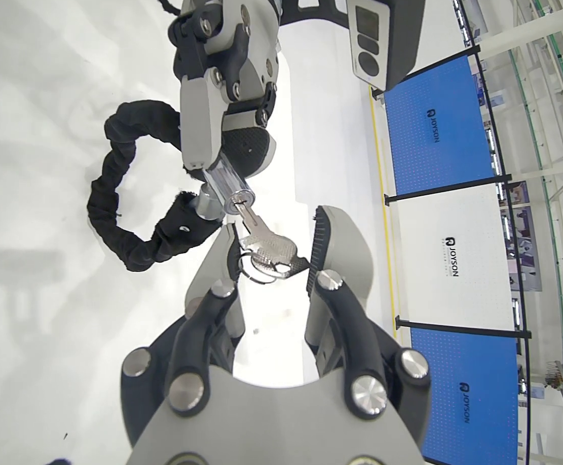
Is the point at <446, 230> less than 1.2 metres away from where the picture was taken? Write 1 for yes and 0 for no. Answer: 0
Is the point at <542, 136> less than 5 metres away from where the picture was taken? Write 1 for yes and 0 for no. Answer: 1
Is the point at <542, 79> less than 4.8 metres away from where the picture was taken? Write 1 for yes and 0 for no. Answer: 1
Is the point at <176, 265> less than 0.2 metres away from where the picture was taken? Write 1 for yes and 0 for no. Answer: 0
